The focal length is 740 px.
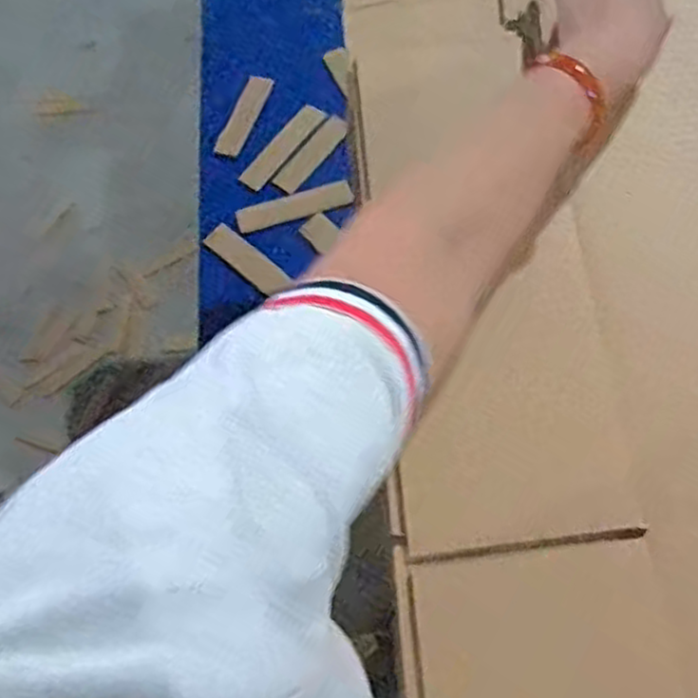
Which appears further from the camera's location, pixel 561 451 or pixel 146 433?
pixel 561 451

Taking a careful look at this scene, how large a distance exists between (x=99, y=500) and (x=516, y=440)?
11.68 inches

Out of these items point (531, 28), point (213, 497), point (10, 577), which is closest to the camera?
point (10, 577)

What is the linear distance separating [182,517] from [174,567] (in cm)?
1.4

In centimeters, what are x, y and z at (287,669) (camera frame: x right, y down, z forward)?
(-1.5, 8.5, 21.0)

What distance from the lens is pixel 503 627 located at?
18.08 inches

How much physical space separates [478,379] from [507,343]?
0.099 ft

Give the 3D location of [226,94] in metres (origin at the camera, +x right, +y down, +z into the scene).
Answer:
(-0.176, -0.379, 1.093)

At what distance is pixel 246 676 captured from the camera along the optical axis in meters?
0.195

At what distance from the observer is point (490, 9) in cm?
58.5

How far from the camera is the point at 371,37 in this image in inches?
22.63

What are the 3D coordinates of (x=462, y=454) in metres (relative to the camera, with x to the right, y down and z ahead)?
(0.072, 0.063, 0.452)

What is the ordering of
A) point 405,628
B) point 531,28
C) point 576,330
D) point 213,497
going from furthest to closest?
point 531,28
point 576,330
point 405,628
point 213,497

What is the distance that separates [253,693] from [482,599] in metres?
0.296

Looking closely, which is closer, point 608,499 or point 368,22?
point 608,499

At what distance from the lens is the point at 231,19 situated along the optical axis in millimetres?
1078

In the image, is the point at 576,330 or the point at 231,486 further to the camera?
the point at 576,330

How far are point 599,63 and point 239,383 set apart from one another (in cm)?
34.8

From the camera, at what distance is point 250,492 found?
218 mm

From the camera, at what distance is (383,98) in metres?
0.535

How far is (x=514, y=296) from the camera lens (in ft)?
1.549

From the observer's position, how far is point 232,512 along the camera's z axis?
21.2 cm

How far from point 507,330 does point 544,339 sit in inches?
0.99
